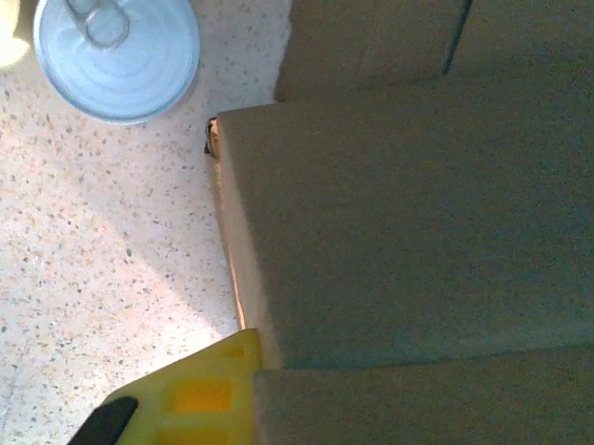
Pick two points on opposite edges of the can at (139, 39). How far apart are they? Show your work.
Actual size: about 7.5 cm
Edge pixels: (34, 39), (199, 39)
Size in pixels = 199 - 34 = 165 px
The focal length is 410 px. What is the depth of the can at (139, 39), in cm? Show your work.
Depth = focal length * actual size / size in pixels = 410 * 7.5 / 165 = 18.6 cm
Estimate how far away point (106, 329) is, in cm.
27.3
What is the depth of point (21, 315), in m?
0.264
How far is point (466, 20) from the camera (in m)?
0.265
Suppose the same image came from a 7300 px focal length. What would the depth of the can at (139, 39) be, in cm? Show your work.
Depth = focal length * actual size / size in pixels = 7300 * 7.5 / 165 = 331.8 cm
